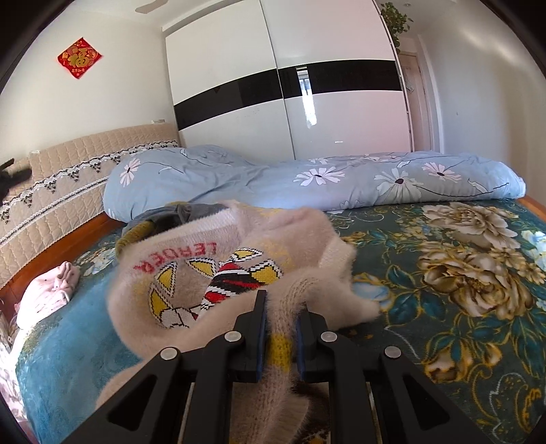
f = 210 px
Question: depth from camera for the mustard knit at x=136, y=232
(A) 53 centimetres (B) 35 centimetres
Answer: B

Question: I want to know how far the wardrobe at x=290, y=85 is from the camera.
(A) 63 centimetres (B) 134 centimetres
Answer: B

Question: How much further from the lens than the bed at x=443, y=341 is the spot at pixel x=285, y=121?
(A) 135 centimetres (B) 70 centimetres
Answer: A

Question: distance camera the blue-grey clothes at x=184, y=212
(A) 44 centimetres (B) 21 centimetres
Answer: A

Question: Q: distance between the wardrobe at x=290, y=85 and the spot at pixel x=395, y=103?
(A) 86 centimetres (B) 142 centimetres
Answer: A

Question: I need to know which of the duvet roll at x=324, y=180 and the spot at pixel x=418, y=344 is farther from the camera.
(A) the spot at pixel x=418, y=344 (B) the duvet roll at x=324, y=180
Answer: B

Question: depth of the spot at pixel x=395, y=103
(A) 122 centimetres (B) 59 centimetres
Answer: A

